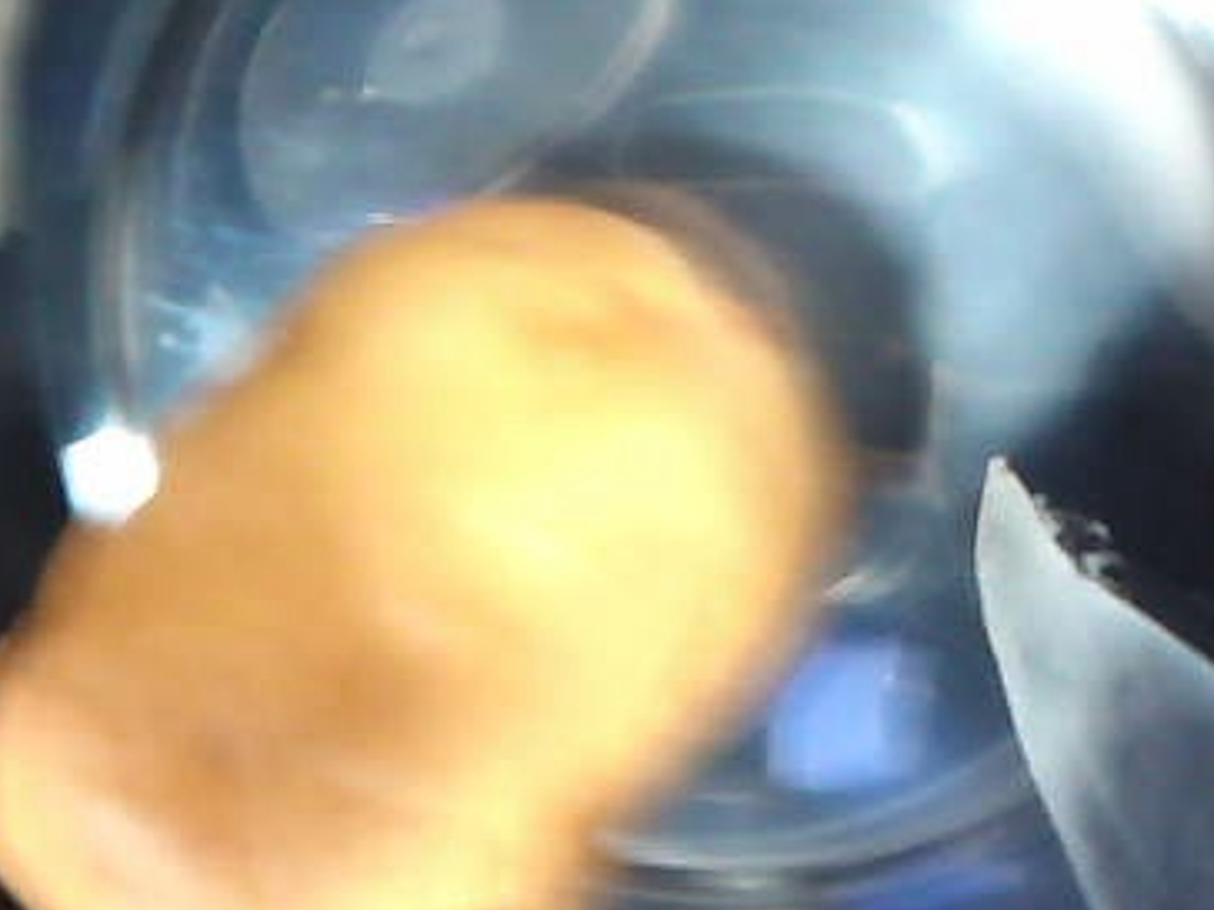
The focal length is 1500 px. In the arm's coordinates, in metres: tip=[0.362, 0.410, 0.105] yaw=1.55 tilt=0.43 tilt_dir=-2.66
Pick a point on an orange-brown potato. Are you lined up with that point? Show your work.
Orange-brown potato: pixel (411, 588)
Spot straight below the gripper: (472, 538)
Gap right in the image ~ -0.001 m
Gap up in the image ~ -0.001 m
Image right, in the arm's axes = (cos(yaw), sin(yaw)) = (cos(1.55), sin(1.55)) = (0.021, 1.000)
Image up, in the arm's axes = (-sin(yaw), cos(yaw)) = (-1.000, 0.021)
Move = gap right * image right + gap up * image up = -0.001 * (0.021, 1.000) + (-0.001) * (-1.000, 0.021) = (0.001, -0.001) m
Target = tip + move = (0.362, 0.410) + (0.001, -0.001) = (0.363, 0.409) m
Distance to move = sqrt(0.001**2 + (-0.001)**2) = 0.001 m
Lined up (within 0.02 m)? 0.001 < 0.02, so yes
